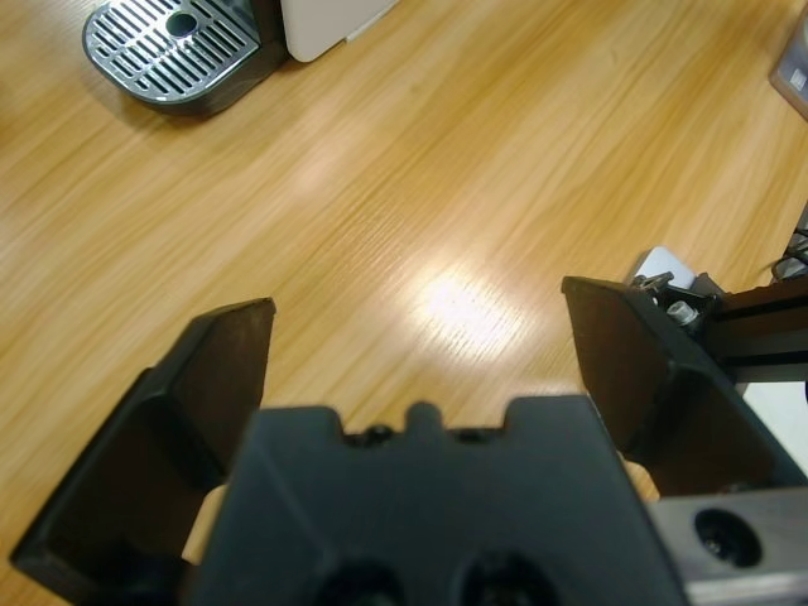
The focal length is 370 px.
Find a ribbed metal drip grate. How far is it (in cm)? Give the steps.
Pixel: (158, 66)
Endpoints: (87, 51), (254, 51)
Span in the image = 254 - 87 = 167 px
True span ≈ 9.2 cm
Distance from the camera = focal length * true span / span in the image = 370 * 9.2 / 167 = 20.4 cm
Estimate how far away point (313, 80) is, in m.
0.255
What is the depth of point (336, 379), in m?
0.229
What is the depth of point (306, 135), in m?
0.248
